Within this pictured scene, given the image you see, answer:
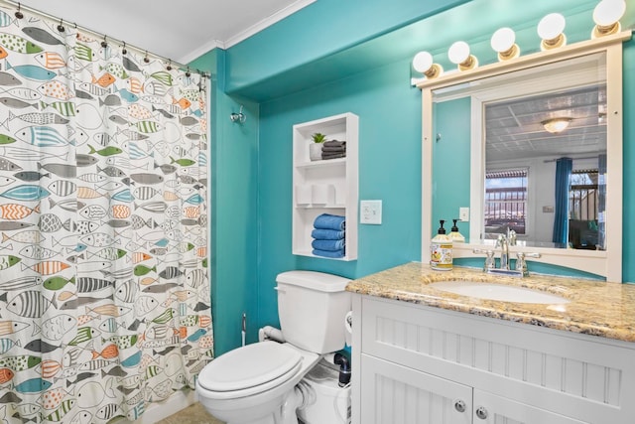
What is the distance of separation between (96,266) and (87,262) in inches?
1.8

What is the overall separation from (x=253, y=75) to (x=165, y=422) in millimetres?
2134

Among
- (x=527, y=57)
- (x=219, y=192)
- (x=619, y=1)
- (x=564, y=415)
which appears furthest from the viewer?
(x=219, y=192)

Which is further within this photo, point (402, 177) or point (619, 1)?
point (402, 177)

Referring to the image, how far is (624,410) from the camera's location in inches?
30.2

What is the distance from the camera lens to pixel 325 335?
1.66 m

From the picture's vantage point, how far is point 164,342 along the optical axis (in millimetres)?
1857

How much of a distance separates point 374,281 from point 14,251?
1.54 metres

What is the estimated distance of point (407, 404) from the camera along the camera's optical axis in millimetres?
1089

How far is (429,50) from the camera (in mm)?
1564

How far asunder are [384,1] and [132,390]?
2.29 m

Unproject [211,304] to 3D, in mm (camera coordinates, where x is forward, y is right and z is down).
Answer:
(2102, -708, 618)

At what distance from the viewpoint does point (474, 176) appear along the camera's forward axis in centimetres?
147

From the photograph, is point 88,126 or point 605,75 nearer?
point 605,75

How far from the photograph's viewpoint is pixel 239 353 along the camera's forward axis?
5.32 feet

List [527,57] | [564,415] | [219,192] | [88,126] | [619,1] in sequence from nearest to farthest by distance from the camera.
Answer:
[564,415] → [619,1] → [527,57] → [88,126] → [219,192]

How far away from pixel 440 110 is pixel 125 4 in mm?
1745

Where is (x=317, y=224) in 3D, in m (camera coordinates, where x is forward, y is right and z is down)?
(1.83, 0.00, 0.08)

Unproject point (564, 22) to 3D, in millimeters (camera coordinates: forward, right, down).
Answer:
(1184, 930, -715)

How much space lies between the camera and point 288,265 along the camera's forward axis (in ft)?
7.11

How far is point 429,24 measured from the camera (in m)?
1.37

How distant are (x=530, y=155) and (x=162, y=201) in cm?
189

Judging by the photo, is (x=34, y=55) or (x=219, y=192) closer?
(x=34, y=55)
